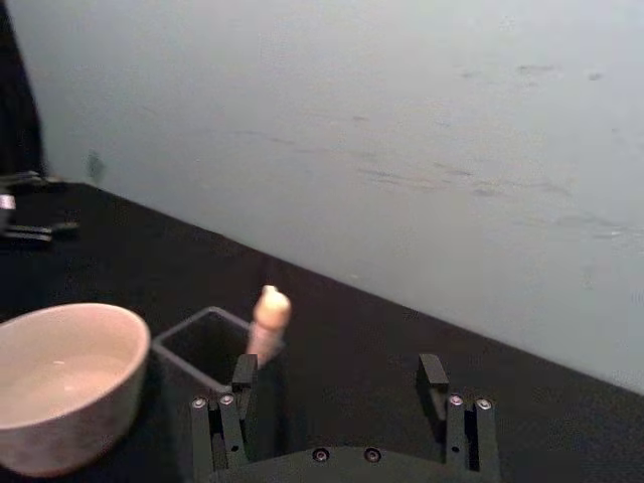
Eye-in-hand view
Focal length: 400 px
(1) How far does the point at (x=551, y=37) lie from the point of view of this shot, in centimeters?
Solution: 33.6 centimeters
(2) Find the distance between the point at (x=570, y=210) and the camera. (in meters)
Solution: 0.373 meters
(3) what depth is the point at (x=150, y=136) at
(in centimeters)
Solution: 68.2 centimeters
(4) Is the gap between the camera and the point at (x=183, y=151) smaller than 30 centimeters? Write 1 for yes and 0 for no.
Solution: 0
